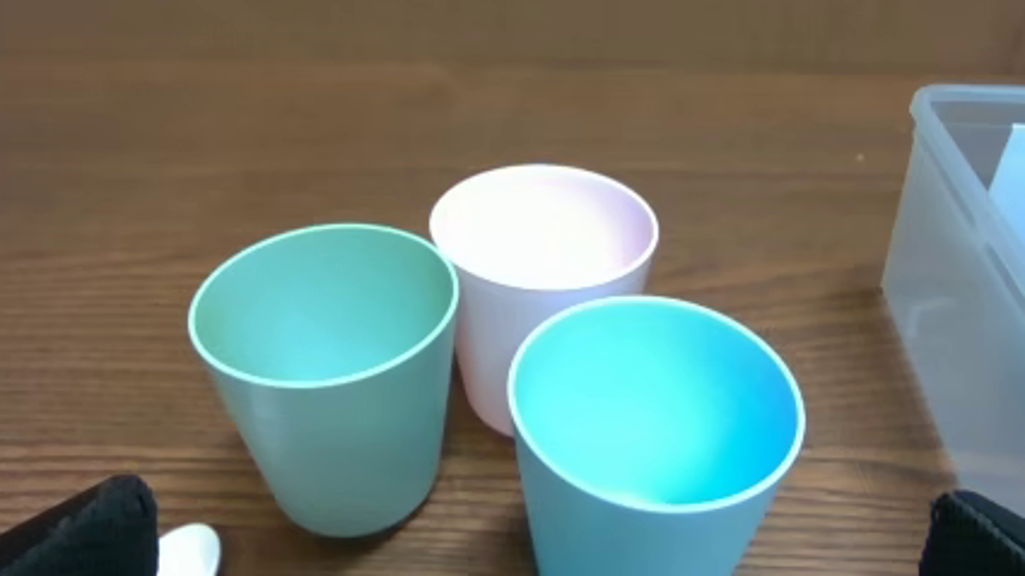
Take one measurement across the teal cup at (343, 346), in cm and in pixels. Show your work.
Real span ≈ 9.9 cm
Edges: (285, 234), (423, 499)
Span in the image = sqrt((423 - 285)^2 + (499 - 234)^2) = 299 px
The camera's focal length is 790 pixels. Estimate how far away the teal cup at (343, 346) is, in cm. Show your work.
Depth = focal length * real span / span in the image = 790 * 9.9 / 299 = 26.2 cm
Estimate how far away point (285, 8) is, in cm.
56.1
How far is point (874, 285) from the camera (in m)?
0.383
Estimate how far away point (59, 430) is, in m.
0.294
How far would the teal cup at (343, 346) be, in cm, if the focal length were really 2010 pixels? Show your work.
Depth = focal length * real span / span in the image = 2010 * 9.9 / 299 = 66.6 cm
